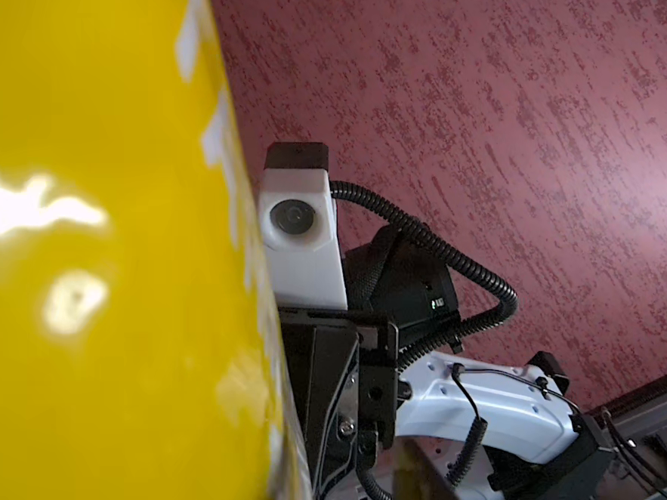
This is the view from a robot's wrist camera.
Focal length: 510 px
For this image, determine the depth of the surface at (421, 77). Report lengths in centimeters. The camera is 75.5 centimeters from the surface at (421, 77).
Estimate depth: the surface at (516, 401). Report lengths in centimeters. 46.6 centimeters from the camera.
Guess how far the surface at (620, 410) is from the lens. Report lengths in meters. Estimated at 0.869 meters.
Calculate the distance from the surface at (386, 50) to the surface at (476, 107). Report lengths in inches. About 6.0 inches.
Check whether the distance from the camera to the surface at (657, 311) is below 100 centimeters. yes
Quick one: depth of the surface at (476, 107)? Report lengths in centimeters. Roughly 76.3 centimeters from the viewpoint.
